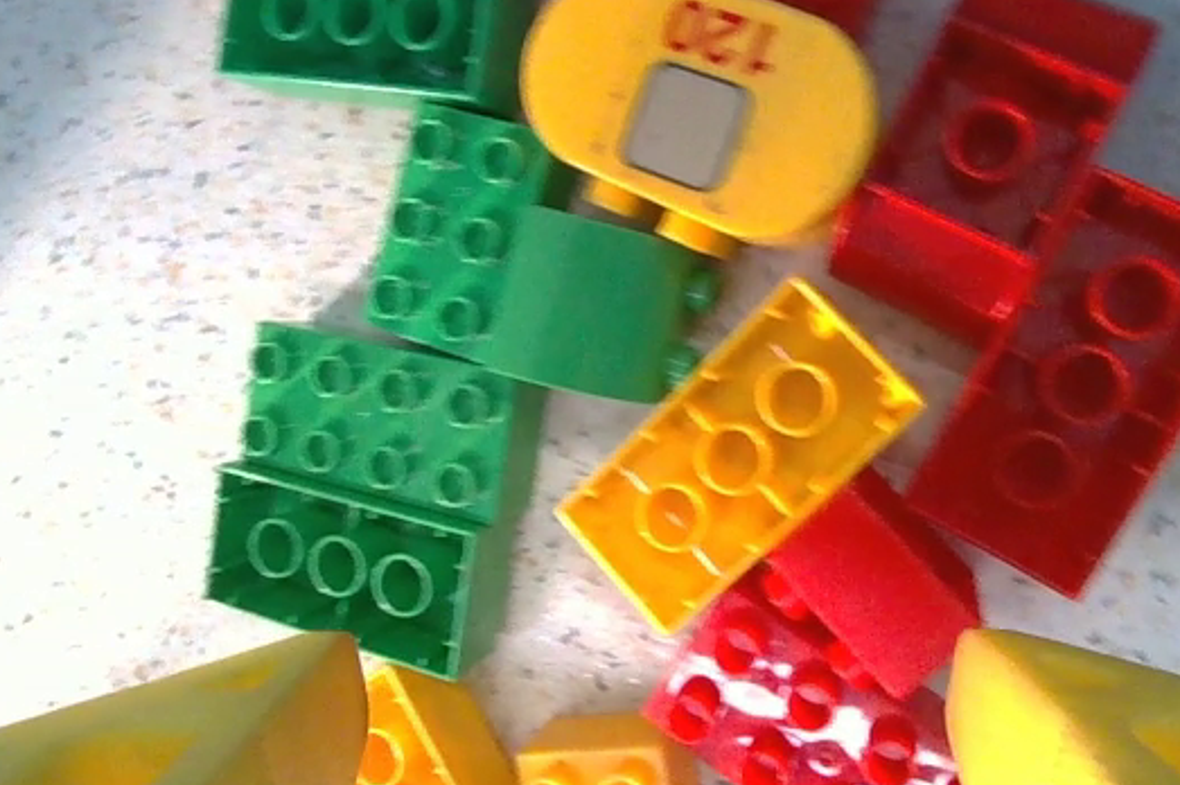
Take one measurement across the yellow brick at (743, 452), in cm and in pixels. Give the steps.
Physical size ≈ 6.4 cm
Edges: (613, 578), (863, 337)
Size in pixels = √((863 − 613)² + (578 − 337)²) = 347 px
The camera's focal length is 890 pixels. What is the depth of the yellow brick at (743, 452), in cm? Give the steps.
Distance = focal length × physical size ÷ size in pixels = 890 × 6.4 ÷ 347 = 16.4 cm
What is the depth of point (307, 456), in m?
0.186
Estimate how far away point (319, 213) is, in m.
0.210
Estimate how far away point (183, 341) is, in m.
0.223
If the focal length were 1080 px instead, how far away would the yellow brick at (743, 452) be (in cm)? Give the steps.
Distance = focal length × physical size ÷ size in pixels = 1080 × 6.4 ÷ 347 = 19.9 cm
